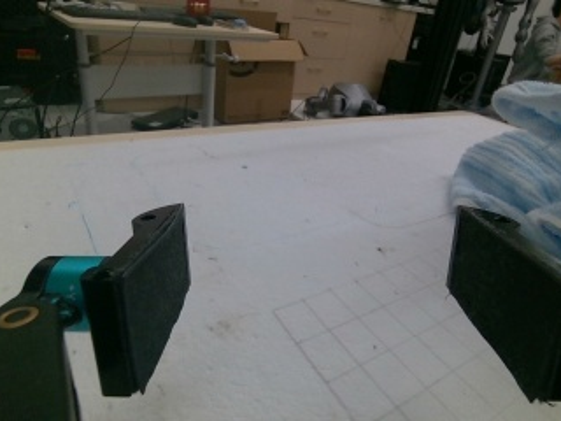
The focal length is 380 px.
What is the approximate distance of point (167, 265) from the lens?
0.281 feet

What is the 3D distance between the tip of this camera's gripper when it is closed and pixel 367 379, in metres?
0.095

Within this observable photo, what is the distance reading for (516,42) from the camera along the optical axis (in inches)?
118.62

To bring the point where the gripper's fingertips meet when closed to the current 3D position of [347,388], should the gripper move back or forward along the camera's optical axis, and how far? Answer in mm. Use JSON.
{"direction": "forward", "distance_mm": 54}

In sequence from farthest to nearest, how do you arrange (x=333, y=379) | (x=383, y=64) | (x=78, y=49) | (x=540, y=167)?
(x=383, y=64)
(x=78, y=49)
(x=540, y=167)
(x=333, y=379)

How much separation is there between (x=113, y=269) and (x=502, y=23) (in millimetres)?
3735

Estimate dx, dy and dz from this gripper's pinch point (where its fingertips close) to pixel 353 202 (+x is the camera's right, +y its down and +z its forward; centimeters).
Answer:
(5.2, -1.4, 21.1)

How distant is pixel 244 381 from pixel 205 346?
0.026 meters

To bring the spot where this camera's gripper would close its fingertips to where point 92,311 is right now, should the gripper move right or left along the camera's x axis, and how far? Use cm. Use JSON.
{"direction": "left", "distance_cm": 4.3}

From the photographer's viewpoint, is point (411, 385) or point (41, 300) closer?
point (41, 300)

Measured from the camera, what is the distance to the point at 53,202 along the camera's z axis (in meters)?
0.271

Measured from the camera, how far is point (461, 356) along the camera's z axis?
0.622 feet

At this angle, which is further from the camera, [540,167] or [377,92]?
[377,92]

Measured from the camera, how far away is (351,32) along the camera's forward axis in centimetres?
293.5

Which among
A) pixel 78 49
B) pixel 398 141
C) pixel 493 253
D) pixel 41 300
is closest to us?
pixel 41 300

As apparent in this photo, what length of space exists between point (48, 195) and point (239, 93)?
88.94 inches

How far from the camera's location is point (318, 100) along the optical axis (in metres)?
2.734

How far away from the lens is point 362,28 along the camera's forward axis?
9.747ft

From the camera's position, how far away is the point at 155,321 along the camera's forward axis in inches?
3.11

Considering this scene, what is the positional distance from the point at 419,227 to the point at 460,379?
141 mm

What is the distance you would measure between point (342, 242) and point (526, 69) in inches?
137.27

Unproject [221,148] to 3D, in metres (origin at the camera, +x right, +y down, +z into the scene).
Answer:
(-0.061, -0.064, 0.395)

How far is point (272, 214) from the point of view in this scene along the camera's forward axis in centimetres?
29.0

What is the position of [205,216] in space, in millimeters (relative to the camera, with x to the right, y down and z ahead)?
(-54, 4, 277)

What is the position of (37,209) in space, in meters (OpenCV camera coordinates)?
(-0.166, -0.001, 0.260)

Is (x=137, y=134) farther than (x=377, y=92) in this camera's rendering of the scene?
No

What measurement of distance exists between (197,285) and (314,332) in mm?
70
